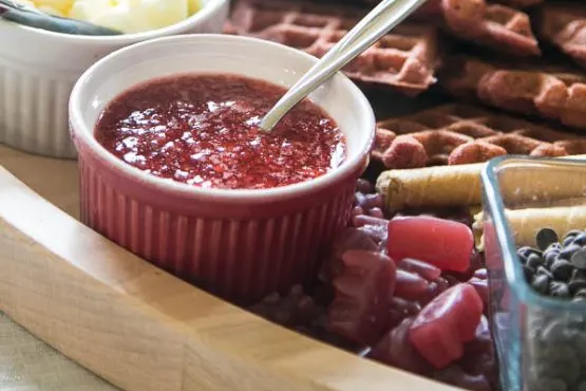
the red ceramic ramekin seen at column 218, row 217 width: 8.4 cm.
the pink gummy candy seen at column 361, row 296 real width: 1.6 cm.
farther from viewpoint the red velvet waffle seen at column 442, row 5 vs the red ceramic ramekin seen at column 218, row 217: The red velvet waffle.
